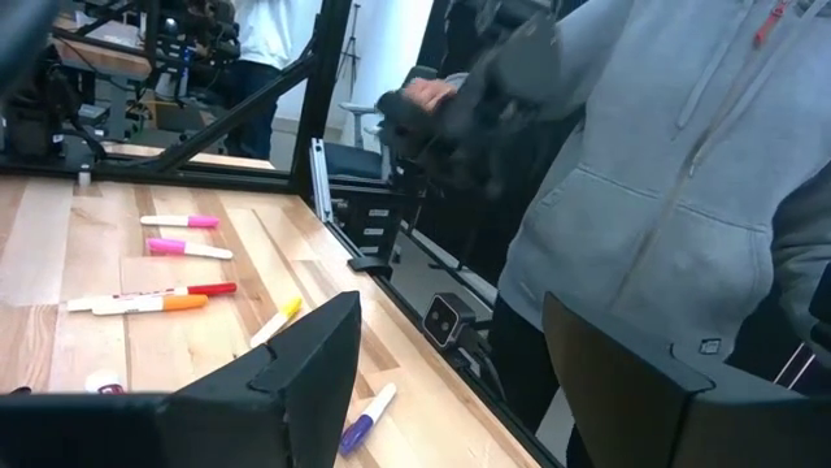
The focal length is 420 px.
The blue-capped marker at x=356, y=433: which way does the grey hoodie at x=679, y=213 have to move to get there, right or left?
left

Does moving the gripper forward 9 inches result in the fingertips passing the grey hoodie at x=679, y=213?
No

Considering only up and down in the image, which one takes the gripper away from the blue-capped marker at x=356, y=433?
up

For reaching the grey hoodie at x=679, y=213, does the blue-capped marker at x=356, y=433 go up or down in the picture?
up

